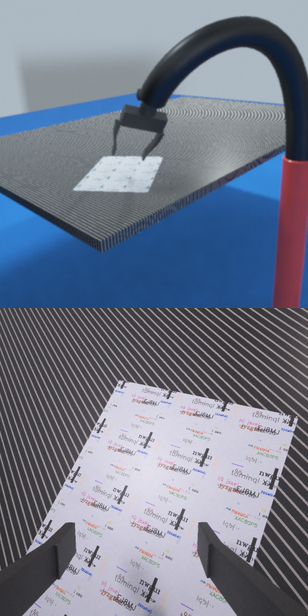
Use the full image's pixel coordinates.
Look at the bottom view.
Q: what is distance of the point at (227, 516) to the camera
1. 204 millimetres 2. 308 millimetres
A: 1
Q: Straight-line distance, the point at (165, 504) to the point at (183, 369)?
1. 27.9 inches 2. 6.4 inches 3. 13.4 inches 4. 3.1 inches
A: 2
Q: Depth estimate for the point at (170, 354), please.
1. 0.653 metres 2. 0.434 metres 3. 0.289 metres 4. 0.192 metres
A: 3
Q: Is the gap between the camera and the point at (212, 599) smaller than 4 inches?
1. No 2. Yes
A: 1
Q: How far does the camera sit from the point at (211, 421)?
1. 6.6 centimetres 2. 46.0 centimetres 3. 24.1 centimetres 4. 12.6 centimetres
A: 3
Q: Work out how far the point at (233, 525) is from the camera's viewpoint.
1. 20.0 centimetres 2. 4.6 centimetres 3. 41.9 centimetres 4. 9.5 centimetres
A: 1
